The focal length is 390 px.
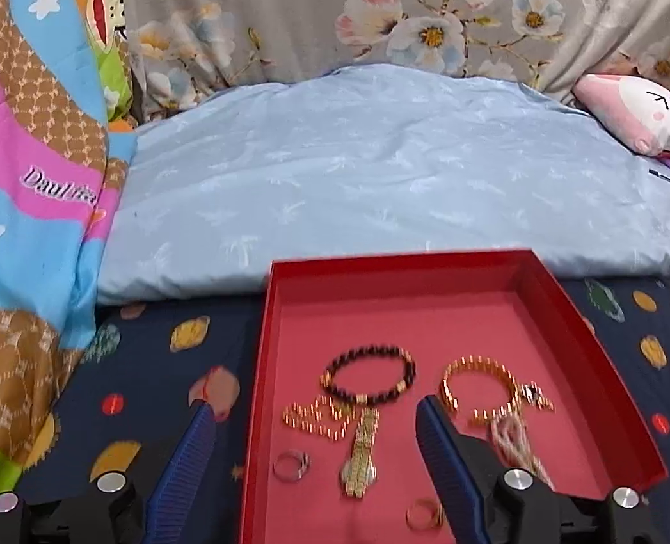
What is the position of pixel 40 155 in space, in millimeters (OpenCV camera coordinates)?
(-391, -165, 405)

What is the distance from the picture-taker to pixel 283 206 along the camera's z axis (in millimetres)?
441

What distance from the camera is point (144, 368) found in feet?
0.977

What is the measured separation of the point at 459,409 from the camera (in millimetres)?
255

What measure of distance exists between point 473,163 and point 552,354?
1.160 ft

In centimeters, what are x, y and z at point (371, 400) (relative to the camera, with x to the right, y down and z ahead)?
(2.6, 8.8, 26.2)

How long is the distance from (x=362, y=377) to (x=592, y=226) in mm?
353

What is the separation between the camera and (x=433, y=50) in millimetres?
934

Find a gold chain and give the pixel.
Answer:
(315, 418)

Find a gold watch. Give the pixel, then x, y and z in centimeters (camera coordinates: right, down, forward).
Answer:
(360, 459), at (1.7, 11.5, 22.2)

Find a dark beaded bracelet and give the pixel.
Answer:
(369, 373)

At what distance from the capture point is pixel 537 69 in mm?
933

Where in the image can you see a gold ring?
[426, 515]

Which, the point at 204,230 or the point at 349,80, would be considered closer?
the point at 204,230

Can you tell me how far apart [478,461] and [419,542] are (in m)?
0.147

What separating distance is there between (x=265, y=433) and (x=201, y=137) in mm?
619

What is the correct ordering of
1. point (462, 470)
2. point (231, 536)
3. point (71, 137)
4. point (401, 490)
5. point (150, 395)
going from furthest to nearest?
point (71, 137), point (150, 395), point (401, 490), point (231, 536), point (462, 470)

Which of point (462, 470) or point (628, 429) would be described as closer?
point (462, 470)

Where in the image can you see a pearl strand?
(516,442)

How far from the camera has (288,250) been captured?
367 millimetres

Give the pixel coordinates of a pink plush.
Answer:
(644, 116)

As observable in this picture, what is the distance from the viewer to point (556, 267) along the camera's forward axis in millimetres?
359

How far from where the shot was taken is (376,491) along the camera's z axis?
21.0 centimetres
